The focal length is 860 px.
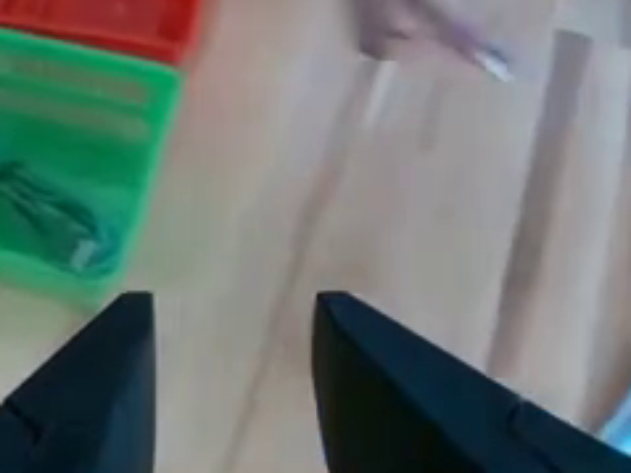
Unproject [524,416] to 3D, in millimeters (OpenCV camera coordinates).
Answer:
(17, 15, 77)

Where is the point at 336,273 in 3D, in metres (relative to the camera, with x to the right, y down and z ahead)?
(0.008, 0.017, 0.419)

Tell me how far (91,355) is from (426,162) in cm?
38.6

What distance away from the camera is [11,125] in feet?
1.395

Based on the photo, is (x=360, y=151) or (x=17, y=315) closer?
(x=17, y=315)

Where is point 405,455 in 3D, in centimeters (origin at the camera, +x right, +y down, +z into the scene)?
(0.7, 1.9, 7.8)

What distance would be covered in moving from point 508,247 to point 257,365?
0.457 feet

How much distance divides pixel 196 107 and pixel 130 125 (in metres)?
0.049

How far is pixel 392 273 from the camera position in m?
0.424

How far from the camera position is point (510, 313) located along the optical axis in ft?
1.391

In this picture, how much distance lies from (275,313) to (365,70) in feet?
0.512

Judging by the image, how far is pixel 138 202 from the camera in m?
0.353

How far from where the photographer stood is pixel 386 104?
472 millimetres

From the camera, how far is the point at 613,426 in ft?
1.316

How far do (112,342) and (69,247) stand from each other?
0.848 ft

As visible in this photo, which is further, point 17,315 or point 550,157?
point 550,157

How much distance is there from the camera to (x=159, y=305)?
39.6 centimetres

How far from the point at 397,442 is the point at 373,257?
0.347 meters

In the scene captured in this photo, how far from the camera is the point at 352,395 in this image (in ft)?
0.298

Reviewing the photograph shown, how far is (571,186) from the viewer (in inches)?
18.25
